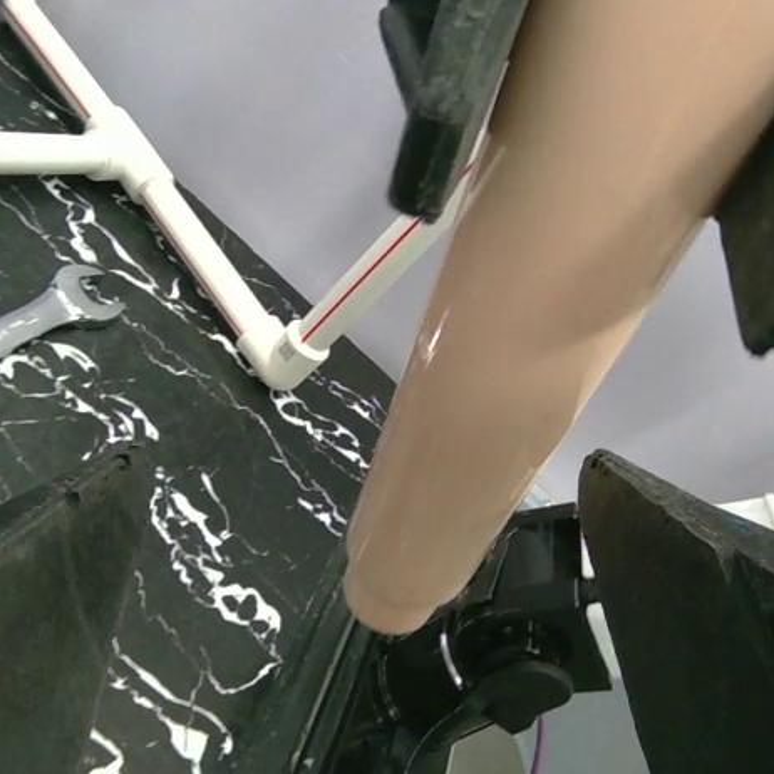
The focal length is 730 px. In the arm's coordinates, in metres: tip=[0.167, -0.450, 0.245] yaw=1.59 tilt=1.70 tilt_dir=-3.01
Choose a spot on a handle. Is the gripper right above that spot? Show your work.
Handle: pixel (550, 290)
Going straight down, the gripper lands at: (362, 464)
Offset right in the picture ≈ -0.013 m (measured parallel to the ground, though from here the point appears right of the landing spot)
Offset up in the picture ≈ -0.017 m (measured parallel to the ground, though from here the point appears above the landing spot)
Picture right, in the arm's axes = (cos(yaw), sin(yaw)) = (cos(1.59), sin(1.59)) = (-0.019, 1.000)
Picture up, in the arm's axes = (-sin(yaw), cos(yaw)) = (-1.000, -0.019)
Move = offset right * picture right + offset up * picture up = -0.013 * (-0.019, 1.000) + (-0.017) * (-1.000, -0.019) = (0.017, -0.013) m
Goal = tip + move = (0.167, -0.450) + (0.017, -0.013) = (0.184, -0.463) m
Length of the move = sqrt(0.017^2 + (-0.013)^2) = 0.021 m
Lined up (within 0.02 m)? 0.021 >= 0.02, so no
